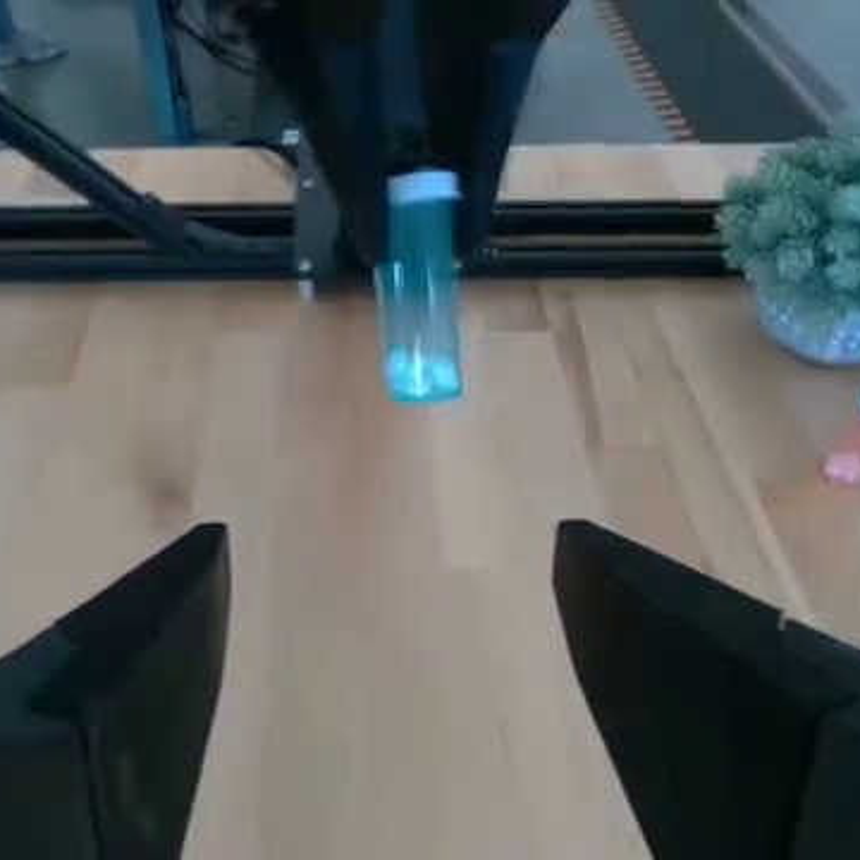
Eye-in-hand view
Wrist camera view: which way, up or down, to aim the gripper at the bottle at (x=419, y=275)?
up
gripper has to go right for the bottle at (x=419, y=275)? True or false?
true
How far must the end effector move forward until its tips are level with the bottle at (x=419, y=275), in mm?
112 mm
